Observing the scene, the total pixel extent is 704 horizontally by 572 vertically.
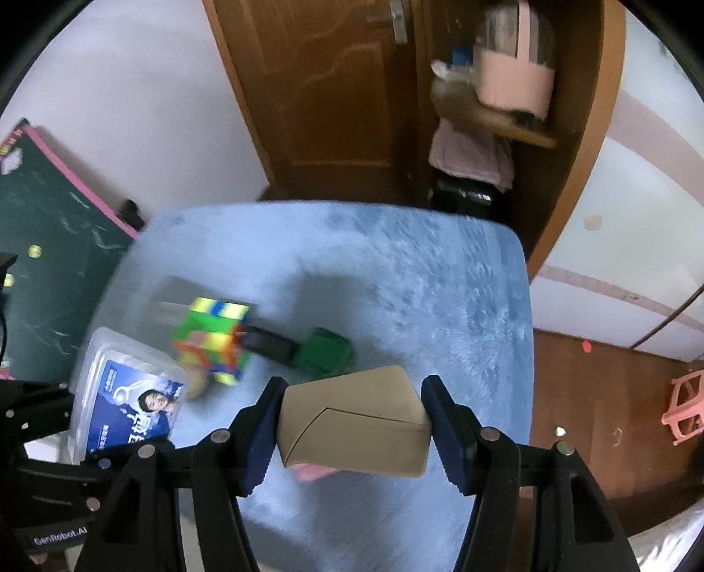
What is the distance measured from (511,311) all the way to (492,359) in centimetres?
5.8

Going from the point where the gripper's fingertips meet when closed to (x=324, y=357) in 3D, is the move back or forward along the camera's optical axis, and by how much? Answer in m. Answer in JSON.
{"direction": "forward", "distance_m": 0.079}

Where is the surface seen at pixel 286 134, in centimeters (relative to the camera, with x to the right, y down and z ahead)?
(-34.6, -87.1, 110.9)

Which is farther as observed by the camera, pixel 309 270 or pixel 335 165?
pixel 335 165

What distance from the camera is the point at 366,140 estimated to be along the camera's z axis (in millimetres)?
1055

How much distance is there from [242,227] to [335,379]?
0.328m

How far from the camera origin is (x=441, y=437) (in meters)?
0.087

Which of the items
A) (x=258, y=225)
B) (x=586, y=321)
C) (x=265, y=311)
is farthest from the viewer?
(x=586, y=321)

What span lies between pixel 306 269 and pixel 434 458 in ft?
0.763

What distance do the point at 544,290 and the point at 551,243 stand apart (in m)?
0.238

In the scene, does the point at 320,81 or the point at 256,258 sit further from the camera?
the point at 320,81

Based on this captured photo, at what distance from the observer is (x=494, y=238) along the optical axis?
29.0cm

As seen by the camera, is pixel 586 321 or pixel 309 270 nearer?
pixel 309 270

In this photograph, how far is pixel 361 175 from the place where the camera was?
1.247 metres

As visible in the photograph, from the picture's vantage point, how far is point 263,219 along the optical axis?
358mm

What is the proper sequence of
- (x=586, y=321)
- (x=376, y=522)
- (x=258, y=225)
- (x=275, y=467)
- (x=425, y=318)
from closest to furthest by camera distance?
1. (x=376, y=522)
2. (x=275, y=467)
3. (x=425, y=318)
4. (x=258, y=225)
5. (x=586, y=321)

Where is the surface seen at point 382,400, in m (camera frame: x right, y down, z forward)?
(0.010, 0.035, 0.103)

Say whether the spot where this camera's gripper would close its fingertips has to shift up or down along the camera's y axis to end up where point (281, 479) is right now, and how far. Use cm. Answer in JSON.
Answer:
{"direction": "down", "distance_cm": 11.0}

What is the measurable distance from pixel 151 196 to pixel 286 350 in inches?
38.46

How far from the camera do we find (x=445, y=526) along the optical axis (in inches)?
6.34

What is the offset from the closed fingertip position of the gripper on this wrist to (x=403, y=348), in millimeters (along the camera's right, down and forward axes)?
(42, -2, 114)

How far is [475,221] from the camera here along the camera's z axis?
307 millimetres

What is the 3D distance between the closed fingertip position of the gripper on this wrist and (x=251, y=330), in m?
0.121

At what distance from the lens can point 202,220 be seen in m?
0.388

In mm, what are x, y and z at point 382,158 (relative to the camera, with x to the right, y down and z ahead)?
(121, -712, 1123)

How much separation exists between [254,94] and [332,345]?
133.3 centimetres

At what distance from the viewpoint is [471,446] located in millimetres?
68
